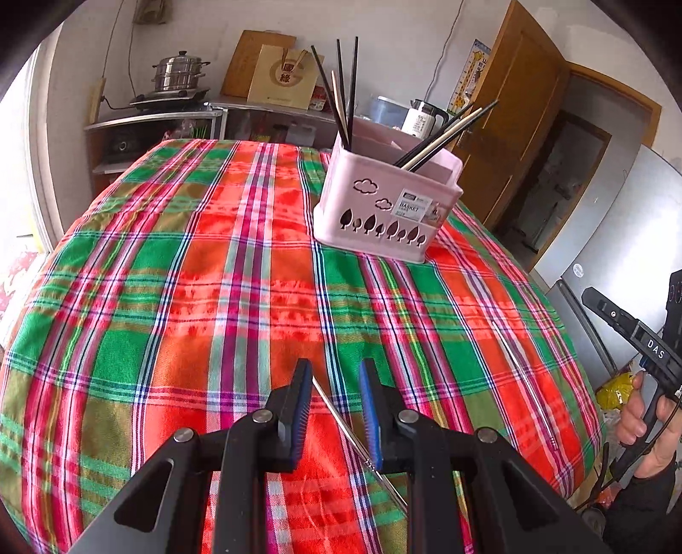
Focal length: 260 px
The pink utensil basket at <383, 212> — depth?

approximately 0.274 m

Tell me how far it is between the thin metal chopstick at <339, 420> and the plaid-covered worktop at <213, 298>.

approximately 0.135 m

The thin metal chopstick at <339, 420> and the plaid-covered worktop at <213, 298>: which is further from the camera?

the plaid-covered worktop

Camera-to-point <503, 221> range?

approximately 2.807 m

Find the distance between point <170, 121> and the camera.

approximately 0.832 m

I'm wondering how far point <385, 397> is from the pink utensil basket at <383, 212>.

approximately 0.227 m

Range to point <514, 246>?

approximately 2.840 m

